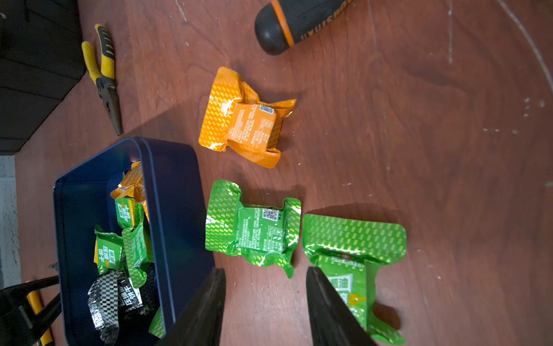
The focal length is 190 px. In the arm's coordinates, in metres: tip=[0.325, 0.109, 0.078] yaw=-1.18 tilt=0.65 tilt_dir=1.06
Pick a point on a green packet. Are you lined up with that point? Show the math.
Green packet: pixel (256, 232)
Spot straight below the gripper: (303, 244)
Offset right in the image ~ -0.037 m
Offset up in the image ~ 0.007 m
Image right, in the arm's axes = (cos(yaw), sin(yaw)) = (cos(-1.18), sin(-1.18)) = (0.381, -0.925)
Image up, in the arm's axes = (-sin(yaw), cos(yaw)) = (0.925, 0.381)
Move = offset right * image right + offset up * image up = -0.037 * (0.381, -0.925) + 0.007 * (0.925, 0.381) = (-0.008, 0.037) m
Goal = tip + move = (0.325, 0.109) + (-0.008, 0.037) = (0.317, 0.146) m
Length of the move = sqrt((-0.008)**2 + 0.037**2) = 0.038 m
Lined up (within 0.02 m)? 0.038 >= 0.02, so no
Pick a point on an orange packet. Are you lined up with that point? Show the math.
Orange packet: pixel (242, 121)
Spot straight below the gripper: (303, 244)
Offset right in the image ~ -0.051 m
Offset up in the image ~ 0.091 m
Image right, in the arm's axes = (cos(yaw), sin(yaw)) = (cos(-1.18), sin(-1.18)) = (0.381, -0.925)
Image up, in the arm's axes = (-sin(yaw), cos(yaw)) = (0.925, 0.381)
Move = offset right * image right + offset up * image up = -0.051 * (0.381, -0.925) + 0.091 * (0.925, 0.381) = (0.065, 0.082) m
Goal = tip + move = (0.325, 0.109) + (0.065, 0.082) = (0.390, 0.191) m
Length of the move = sqrt(0.065**2 + 0.082**2) = 0.105 m
Lined up (within 0.02 m)? 0.105 >= 0.02, so no
